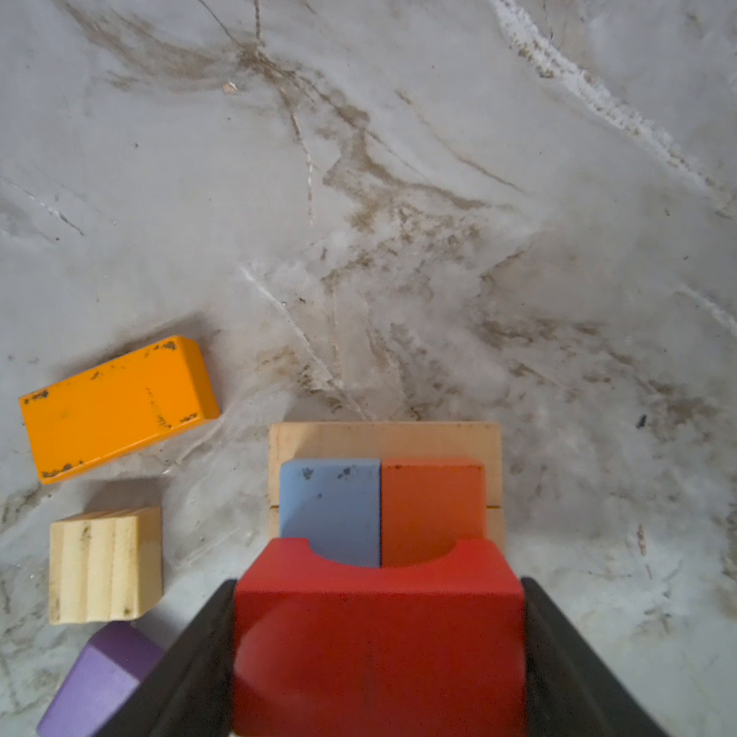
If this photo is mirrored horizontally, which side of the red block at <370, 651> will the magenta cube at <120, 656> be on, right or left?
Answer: right
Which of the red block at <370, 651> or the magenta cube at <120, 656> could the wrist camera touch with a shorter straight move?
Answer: the red block
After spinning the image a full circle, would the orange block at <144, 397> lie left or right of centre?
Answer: left
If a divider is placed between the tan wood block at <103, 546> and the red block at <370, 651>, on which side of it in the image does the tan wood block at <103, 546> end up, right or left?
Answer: left
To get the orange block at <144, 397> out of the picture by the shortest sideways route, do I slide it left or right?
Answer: left
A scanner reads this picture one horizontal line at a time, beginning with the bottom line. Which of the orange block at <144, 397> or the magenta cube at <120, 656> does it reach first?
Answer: the magenta cube
